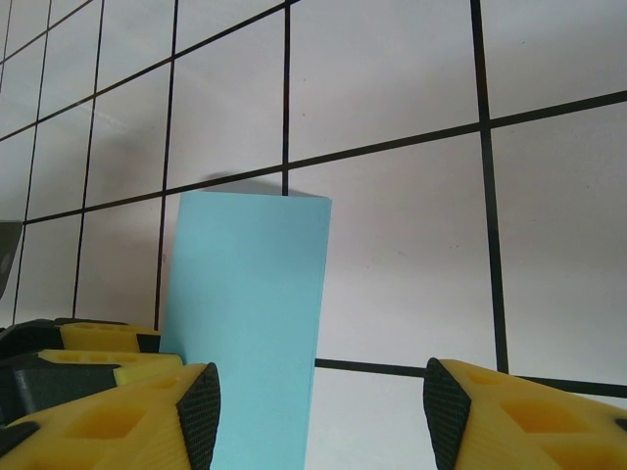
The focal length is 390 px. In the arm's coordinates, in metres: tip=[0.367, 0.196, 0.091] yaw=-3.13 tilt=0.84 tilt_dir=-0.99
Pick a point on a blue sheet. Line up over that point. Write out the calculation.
Blue sheet: pixel (247, 274)
Where the gripper would land: (420, 356)
Error right in the picture ≈ -0.086 m
Error up in the picture ≈ 0.040 m
Picture right, in the arm's axes = (cos(yaw), sin(yaw)) = (cos(-3.13), sin(-3.13)) = (-1.000, -0.012)
Picture up, in the arm's axes = (-sin(yaw), cos(yaw)) = (0.012, -1.000)
Move = error right × picture right + error up × picture up = -0.086 × (-1.000, -0.012) + 0.040 × (0.012, -1.000) = (0.086, -0.039) m
Target = tip + move = (0.367, 0.196) + (0.086, -0.039) = (0.453, 0.157) m
Length of the move = √(0.086² + (-0.039)²) = 0.094 m
Lined up to begin with (within 0.02 m)? 0.094 ≥ 0.02, so no
